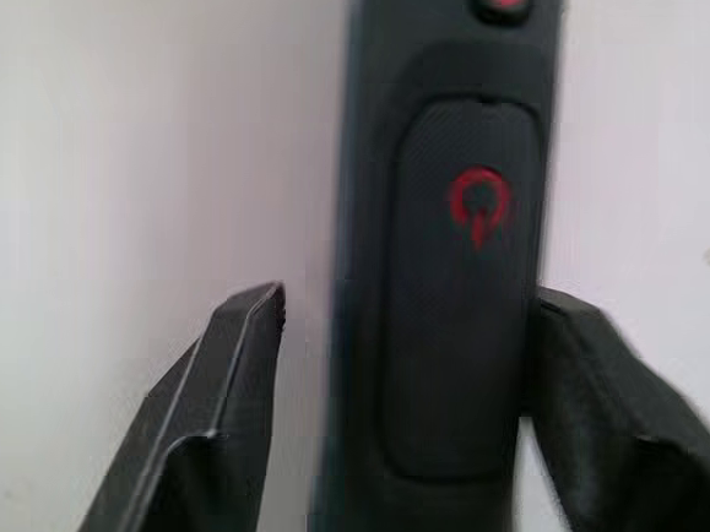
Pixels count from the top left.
direct distance the surface at (435, 238)–the surface at (358, 30) (cm) = 3.5
range to the surface at (454, 191) (cm) = 7.5
depth to the surface at (661, 468) (cm) = 6.0
range to the surface at (358, 30) (cm) = 7.4
sensor-to-surface at (341, 483) distance (cm) = 8.1
